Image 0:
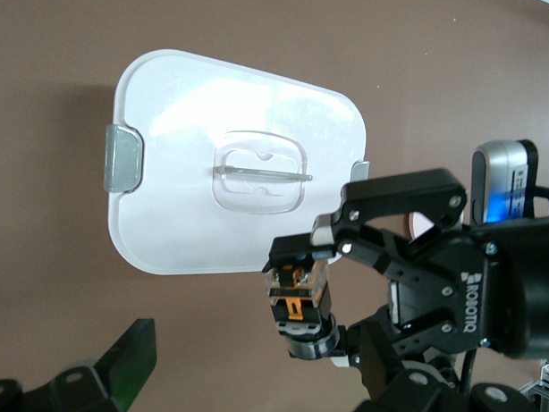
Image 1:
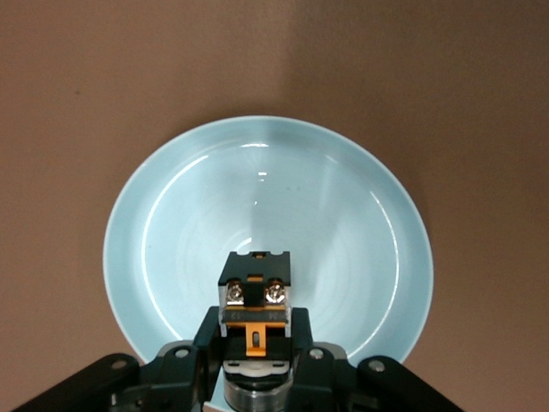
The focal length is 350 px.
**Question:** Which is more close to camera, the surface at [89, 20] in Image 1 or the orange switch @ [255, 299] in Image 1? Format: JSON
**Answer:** {"estimate": "orange switch @ [255, 299] in Image 1"}

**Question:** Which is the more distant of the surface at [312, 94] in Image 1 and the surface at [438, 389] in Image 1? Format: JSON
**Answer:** {"estimate": "surface at [438, 389] in Image 1"}

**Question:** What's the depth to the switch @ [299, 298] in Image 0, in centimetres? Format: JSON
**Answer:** {"estimate_cm": 17.7}

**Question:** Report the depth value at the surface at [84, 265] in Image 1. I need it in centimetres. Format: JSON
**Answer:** {"estimate_cm": 22.4}

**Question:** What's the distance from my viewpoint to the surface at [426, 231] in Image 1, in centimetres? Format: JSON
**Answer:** {"estimate_cm": 19.8}

